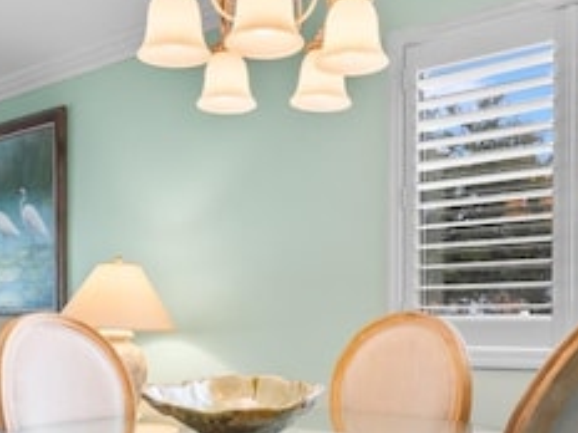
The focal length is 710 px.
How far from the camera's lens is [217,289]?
11.3 ft

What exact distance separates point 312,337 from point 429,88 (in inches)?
43.9

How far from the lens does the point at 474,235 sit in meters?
2.72

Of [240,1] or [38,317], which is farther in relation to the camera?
[38,317]

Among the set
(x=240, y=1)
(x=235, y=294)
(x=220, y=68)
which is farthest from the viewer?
(x=235, y=294)

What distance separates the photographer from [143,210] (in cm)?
379

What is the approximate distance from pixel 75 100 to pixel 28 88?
1.57ft

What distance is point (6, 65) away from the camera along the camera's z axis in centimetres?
433

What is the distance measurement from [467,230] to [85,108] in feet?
7.86

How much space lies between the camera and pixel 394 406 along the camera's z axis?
2.16 m

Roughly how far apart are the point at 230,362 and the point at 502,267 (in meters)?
1.36

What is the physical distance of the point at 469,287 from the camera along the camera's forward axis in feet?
8.86

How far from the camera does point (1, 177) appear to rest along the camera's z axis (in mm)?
4479

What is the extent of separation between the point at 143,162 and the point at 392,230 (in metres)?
1.54

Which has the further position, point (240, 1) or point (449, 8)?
point (449, 8)

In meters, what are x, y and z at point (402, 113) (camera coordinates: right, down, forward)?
(0.44, -0.39, 2.93)

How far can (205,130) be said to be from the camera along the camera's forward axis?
358cm

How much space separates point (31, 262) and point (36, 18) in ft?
4.73

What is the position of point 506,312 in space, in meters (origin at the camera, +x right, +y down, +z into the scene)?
(0.79, 0.36, 2.62)

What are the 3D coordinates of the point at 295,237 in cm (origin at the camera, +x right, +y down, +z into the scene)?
(2, 11, 318)

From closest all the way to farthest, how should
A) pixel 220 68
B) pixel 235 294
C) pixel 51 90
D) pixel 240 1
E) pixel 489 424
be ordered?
pixel 240 1 < pixel 220 68 < pixel 489 424 < pixel 235 294 < pixel 51 90

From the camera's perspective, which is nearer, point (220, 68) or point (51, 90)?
point (220, 68)

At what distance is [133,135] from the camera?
12.7 feet
